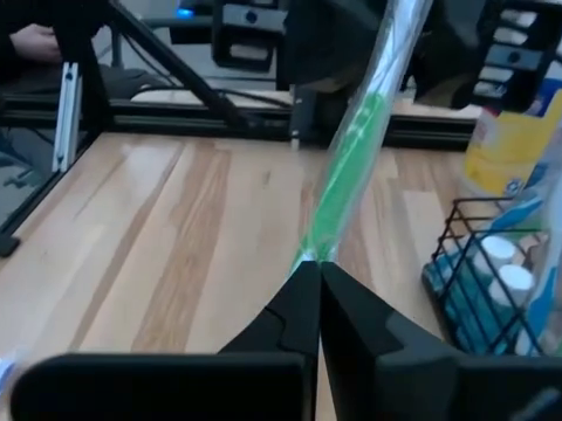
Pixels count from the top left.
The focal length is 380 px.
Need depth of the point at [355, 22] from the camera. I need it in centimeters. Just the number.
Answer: 14.9
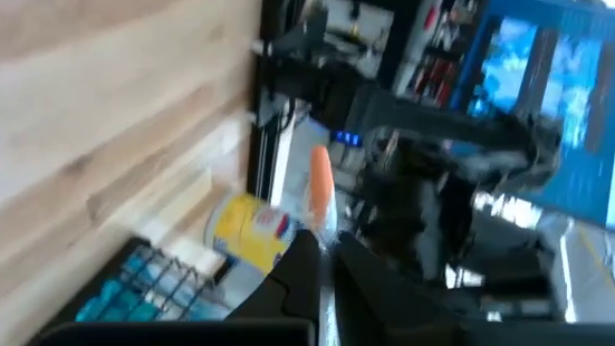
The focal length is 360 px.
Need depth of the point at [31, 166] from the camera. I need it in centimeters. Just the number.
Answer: 24.3
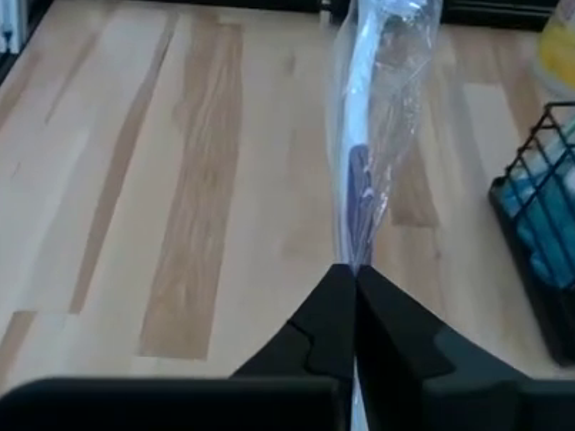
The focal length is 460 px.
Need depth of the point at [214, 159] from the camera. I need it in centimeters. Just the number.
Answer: 40.1
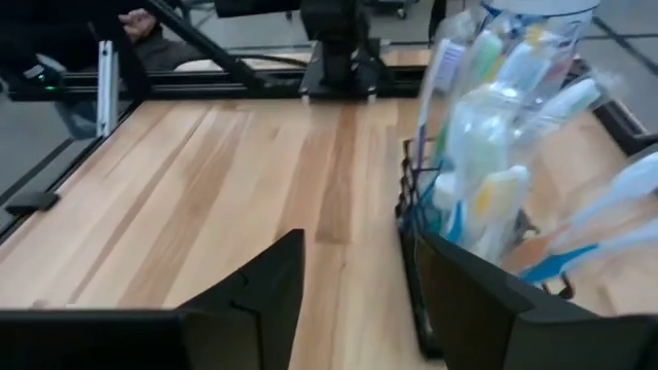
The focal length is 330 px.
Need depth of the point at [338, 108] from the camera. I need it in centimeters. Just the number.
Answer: 52.6
